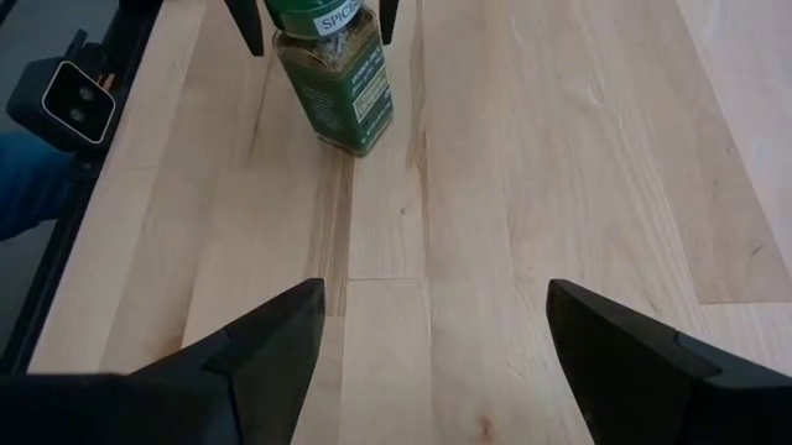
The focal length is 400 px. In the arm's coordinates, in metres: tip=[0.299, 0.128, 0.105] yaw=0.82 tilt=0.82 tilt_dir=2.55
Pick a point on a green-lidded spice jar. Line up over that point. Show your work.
Green-lidded spice jar: pixel (328, 42)
Where the gripper would land: (453, 351)
Error right in the image ≈ -0.047 m
Error up in the image ≈ 0.127 m
Image right, in the arm's axes = (cos(yaw), sin(yaw)) = (cos(0.82), sin(0.82)) = (0.682, 0.731)
Image up, in the arm's axes = (-sin(yaw), cos(yaw)) = (-0.731, 0.682)
Move = error right × image right + error up × image up = -0.047 × (0.682, 0.731) + 0.127 × (-0.731, 0.682) = (-0.125, 0.052) m
Goal = tip + move = (0.299, 0.128) + (-0.125, 0.052) = (0.174, 0.180) m
Length of the move = √((-0.125)² + 0.052²) = 0.135 m
Lined up already (within 0.02 m)? 0.135 ≥ 0.02, so no
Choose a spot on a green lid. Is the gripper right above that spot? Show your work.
Green lid: pixel (309, 19)
Where the gripper would land: (453, 351)
Error right in the image ≈ -0.051 m
Error up in the image ≈ 0.126 m
Image right, in the arm's axes = (cos(yaw), sin(yaw)) = (cos(0.82), sin(0.82)) = (0.682, 0.731)
Image up, in the arm's axes = (-sin(yaw), cos(yaw)) = (-0.731, 0.682)
Move = error right × image right + error up × image up = -0.051 × (0.682, 0.731) + 0.126 × (-0.731, 0.682) = (-0.127, 0.049) m
Goal = tip + move = (0.299, 0.128) + (-0.127, 0.049) = (0.172, 0.177) m
Length of the move = √((-0.127)² + 0.049²) = 0.136 m
Lined up (within 0.02 m)? 0.136 ≥ 0.02, so no
